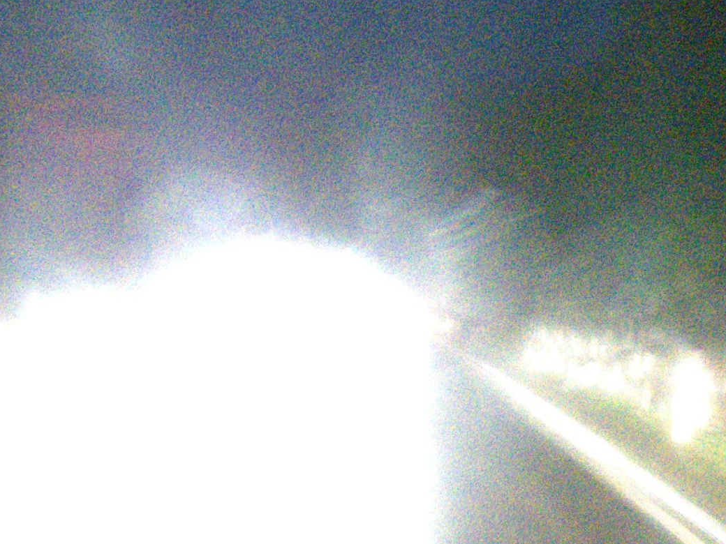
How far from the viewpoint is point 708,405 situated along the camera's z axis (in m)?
12.0

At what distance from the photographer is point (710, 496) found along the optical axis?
839 centimetres

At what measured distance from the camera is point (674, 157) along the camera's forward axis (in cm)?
2727

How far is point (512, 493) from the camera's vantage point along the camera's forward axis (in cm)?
930

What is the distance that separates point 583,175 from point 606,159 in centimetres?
143

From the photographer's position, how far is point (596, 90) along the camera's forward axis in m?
57.2

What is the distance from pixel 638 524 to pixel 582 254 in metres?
15.8

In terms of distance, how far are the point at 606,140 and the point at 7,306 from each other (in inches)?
1302

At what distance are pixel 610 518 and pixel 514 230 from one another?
61966 mm

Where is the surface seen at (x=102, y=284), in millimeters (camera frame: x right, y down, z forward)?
(-5755, 283, 25609)

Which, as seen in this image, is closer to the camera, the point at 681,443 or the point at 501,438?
the point at 681,443

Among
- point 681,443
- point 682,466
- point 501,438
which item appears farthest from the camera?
point 501,438

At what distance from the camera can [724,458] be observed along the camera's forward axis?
9803 millimetres

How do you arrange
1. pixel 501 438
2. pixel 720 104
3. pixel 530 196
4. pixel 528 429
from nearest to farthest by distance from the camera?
1. pixel 501 438
2. pixel 528 429
3. pixel 720 104
4. pixel 530 196

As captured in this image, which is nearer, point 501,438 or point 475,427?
point 501,438

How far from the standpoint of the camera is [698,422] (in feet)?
40.4

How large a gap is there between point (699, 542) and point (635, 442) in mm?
4576

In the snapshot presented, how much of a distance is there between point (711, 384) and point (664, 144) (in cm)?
1970

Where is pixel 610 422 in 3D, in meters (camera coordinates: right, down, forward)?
(3.06, 1.77, 13.69)

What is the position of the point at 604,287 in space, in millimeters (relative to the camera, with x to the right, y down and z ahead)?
(4386, 266, 20191)

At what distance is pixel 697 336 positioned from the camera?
449 inches

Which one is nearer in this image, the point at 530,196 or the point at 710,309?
the point at 710,309

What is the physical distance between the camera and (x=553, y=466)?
10.9 m
